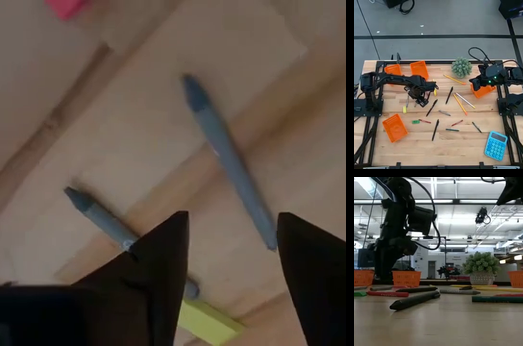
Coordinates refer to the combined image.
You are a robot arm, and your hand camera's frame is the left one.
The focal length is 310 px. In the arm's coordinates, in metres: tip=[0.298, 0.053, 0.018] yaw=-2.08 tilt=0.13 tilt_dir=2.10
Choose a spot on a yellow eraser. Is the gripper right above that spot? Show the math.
Yellow eraser: pixel (212, 322)
Spot straight below the gripper: (237, 186)
Gap right in the picture ~ -0.011 m
Gap up in the picture ~ -0.092 m
Picture right, in the arm's axes = (cos(yaw), sin(yaw)) = (cos(-2.08), sin(-2.08)) = (-0.487, -0.873)
Picture up, in the arm's axes = (-sin(yaw), cos(yaw)) = (0.873, -0.487)
Move = gap right * picture right + gap up * picture up = -0.011 * (-0.487, -0.873) + (-0.092) * (0.873, -0.487) = (-0.075, 0.054) m
New position = tip + move = (0.298, 0.053) + (-0.075, 0.054) = (0.223, 0.107) m
Distance to move = sqrt((-0.075)**2 + 0.054**2) = 0.092 m
Lined up (within 0.02 m)? 0.092 >= 0.02, so no
